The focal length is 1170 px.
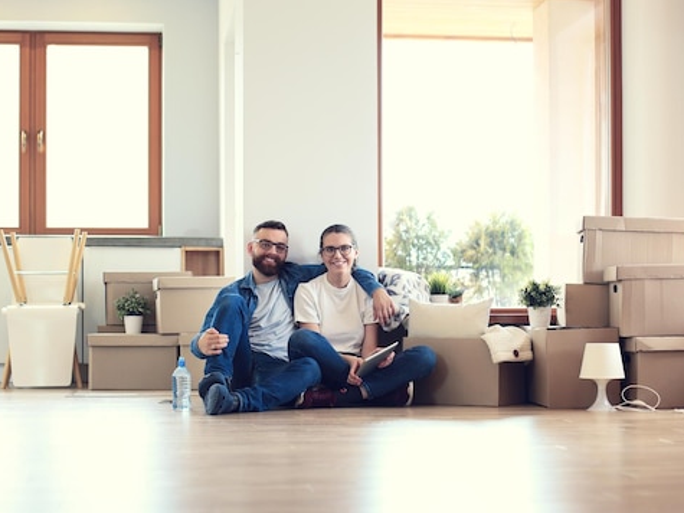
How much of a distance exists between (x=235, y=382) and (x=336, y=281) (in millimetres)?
663

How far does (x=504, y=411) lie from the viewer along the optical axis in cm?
497

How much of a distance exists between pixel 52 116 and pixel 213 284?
7.68 ft

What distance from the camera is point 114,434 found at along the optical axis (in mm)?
4060

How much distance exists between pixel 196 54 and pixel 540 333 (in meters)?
3.67

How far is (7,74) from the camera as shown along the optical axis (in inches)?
311

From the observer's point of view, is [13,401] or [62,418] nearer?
[62,418]

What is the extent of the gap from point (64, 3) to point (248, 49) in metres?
2.67

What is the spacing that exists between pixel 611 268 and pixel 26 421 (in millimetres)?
2640

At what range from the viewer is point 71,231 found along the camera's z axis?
785 cm

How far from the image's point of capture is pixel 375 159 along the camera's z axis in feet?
18.8

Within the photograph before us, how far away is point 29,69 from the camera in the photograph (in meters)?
7.89

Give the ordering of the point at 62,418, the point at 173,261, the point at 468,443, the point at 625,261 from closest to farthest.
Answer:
1. the point at 468,443
2. the point at 62,418
3. the point at 625,261
4. the point at 173,261

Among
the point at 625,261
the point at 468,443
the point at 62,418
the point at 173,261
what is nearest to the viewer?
the point at 468,443

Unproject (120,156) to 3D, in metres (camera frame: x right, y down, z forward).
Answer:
(-1.52, -0.69, 8.01)

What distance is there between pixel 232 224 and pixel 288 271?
1.97 m

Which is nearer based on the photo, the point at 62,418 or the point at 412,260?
the point at 62,418

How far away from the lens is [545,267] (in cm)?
615

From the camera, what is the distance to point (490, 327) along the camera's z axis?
5444 mm

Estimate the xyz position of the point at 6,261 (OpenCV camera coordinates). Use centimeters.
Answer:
(-188, 3, 655)

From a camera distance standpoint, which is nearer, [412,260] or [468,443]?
[468,443]

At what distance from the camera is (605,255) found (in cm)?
546

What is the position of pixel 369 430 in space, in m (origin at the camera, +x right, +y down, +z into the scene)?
(0.10, 0.62, 4.17)
